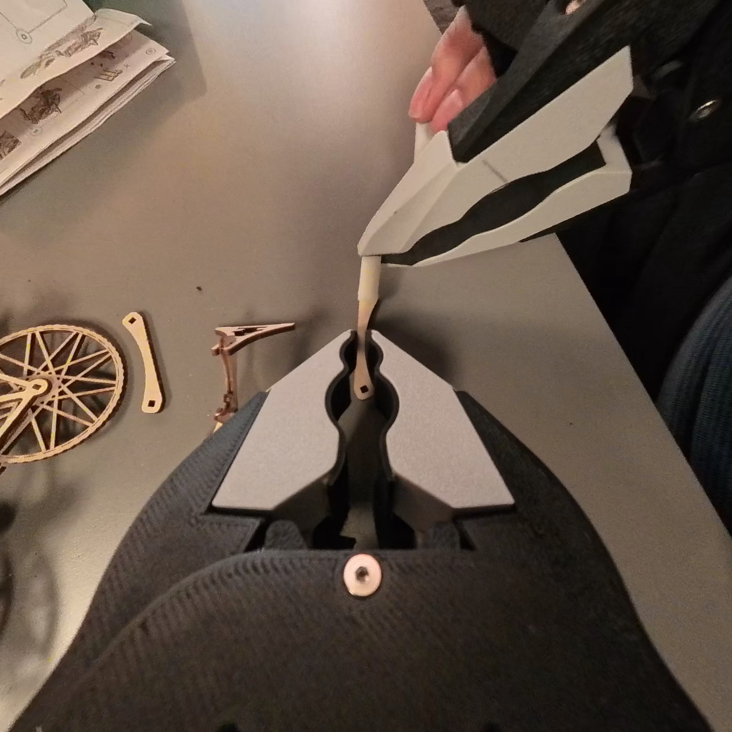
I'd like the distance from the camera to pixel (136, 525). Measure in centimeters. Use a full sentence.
Pixel (136, 525) sits 6.2 cm from the camera.
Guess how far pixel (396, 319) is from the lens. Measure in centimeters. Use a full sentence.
Pixel (396, 319) has a depth from the camera of 15.7 cm.
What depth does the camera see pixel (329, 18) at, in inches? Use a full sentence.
In camera coordinates, pixel (329, 18) has a depth of 8.8 in.
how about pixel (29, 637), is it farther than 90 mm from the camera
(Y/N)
Y
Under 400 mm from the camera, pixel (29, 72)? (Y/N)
Y
